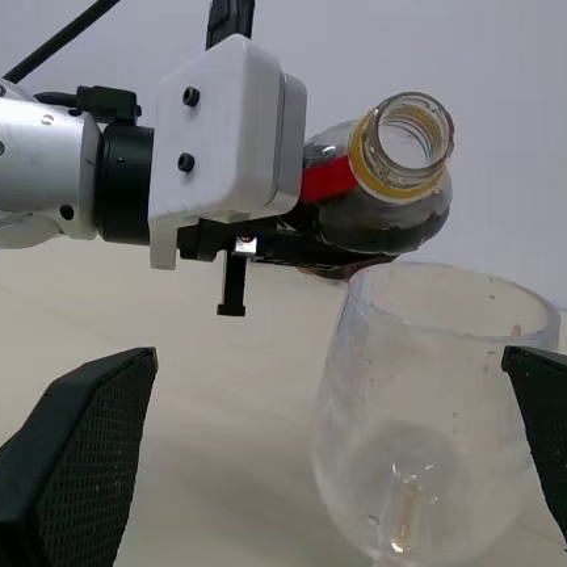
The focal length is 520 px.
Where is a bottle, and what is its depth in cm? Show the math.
Position in the image: (377, 180)
Edge pixels: (355, 250), (402, 93)
Size in pixels = √((402 − 355)² + (250 − 93)²) = 164 px
Actual size ≈ 5.8 cm
Distance from the camera = focal length × actual size ÷ size in pixels = 520 × 5.8 ÷ 164 = 18.4 cm
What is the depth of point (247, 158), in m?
0.145
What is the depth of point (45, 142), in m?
0.188
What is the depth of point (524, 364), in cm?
9.6
